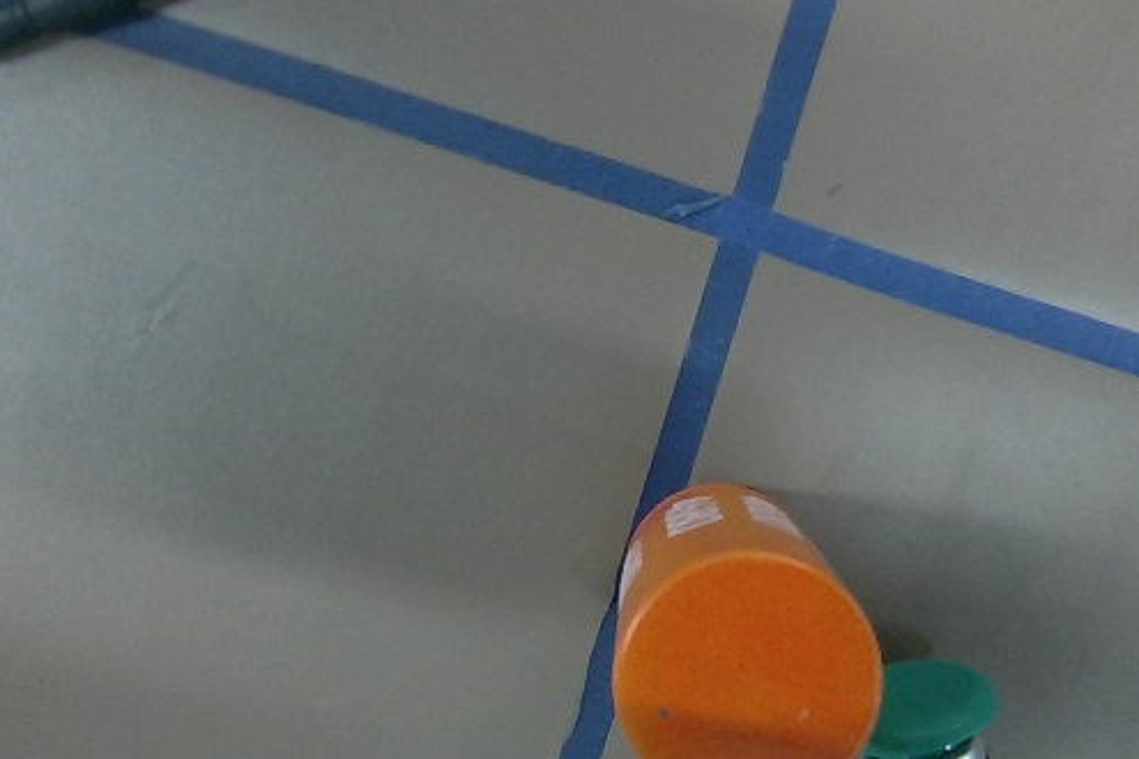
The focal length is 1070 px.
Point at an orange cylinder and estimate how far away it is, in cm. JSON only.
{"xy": [746, 665], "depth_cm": 18.0}
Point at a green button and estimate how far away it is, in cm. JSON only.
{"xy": [942, 704], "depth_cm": 23.5}
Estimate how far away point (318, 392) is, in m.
0.255
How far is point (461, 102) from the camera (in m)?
0.250
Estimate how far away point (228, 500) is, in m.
0.257
